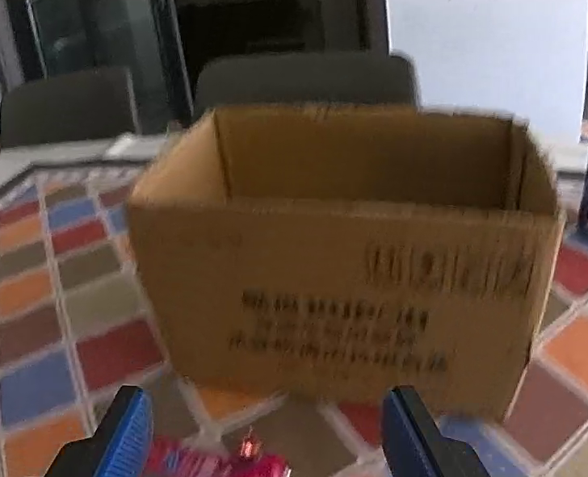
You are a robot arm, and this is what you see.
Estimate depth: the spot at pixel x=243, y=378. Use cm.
31.8
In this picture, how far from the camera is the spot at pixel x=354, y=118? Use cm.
34.6
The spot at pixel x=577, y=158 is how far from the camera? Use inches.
23.9
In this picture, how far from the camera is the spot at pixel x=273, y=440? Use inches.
11.6
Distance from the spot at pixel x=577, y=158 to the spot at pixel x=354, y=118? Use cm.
43.8
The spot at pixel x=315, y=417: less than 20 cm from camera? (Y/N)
N.
